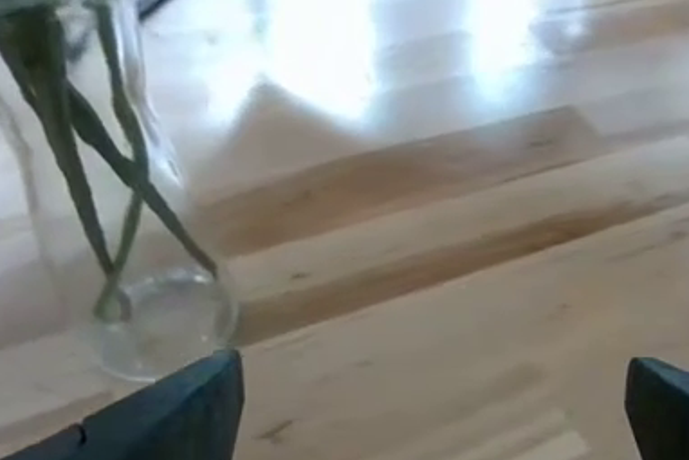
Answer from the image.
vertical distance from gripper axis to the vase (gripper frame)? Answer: Up by 6.0 centimetres
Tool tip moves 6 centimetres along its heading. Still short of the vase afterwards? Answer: No
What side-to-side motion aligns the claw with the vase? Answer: Left by 8.5 centimetres
